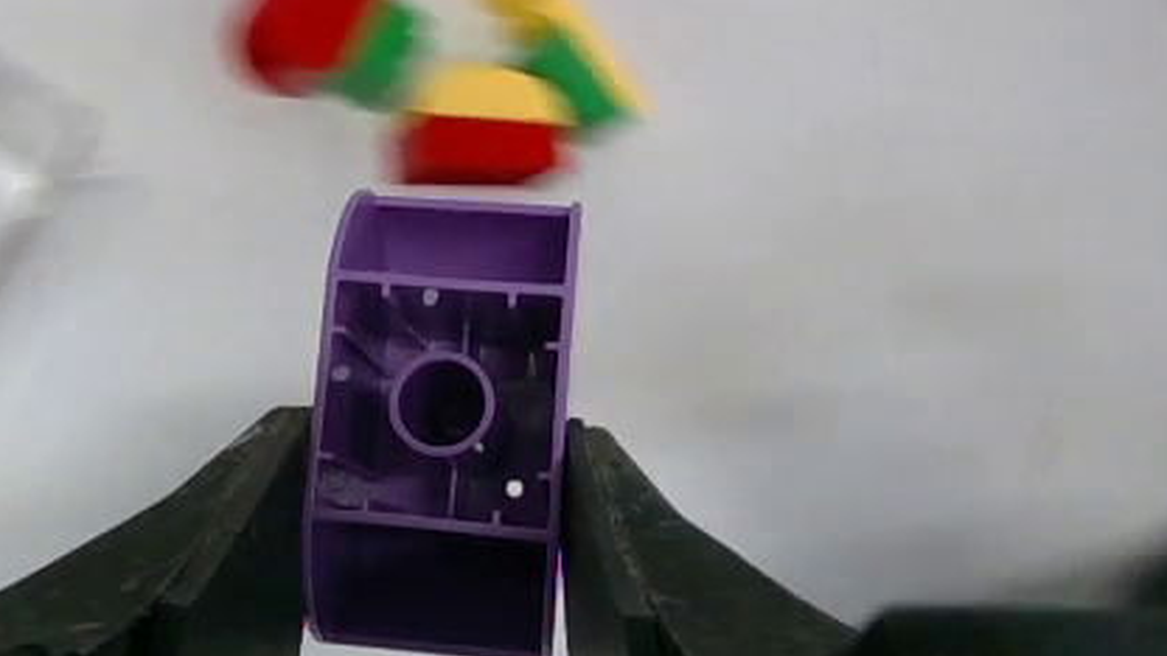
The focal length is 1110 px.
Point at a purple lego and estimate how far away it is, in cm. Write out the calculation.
Position in the image: (439, 419)
Edges: (424, 651), (453, 203)
Apparent size = sqrt((453 - 424)^2 + (651 - 203)^2) = 449 px
True size ≈ 5.9 cm
Distance from the camera = focal length * true size / apparent size = 1110 * 5.9 / 449 = 14.6 cm
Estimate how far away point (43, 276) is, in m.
0.365
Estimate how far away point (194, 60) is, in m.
0.402
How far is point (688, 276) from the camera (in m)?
0.501
